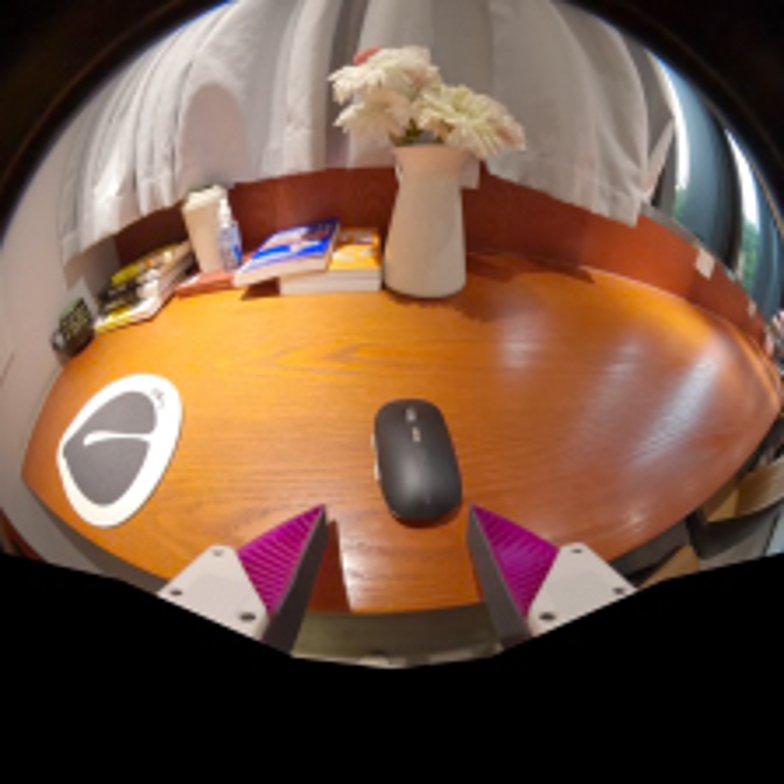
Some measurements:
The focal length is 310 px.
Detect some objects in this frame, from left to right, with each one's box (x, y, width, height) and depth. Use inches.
- book: [175, 270, 59, 28], 17.3 in
- white cup: [182, 186, 46, 87], 14.3 in
- clear plastic bottle: [217, 200, 25, 70], 15.8 in
- book: [231, 217, 109, 70], 16.3 in
- book: [276, 228, 106, 66], 16.4 in
- black computer mouse: [374, 399, 88, 123], 7.9 in
- white vase: [385, 144, 84, 154], 14.7 in

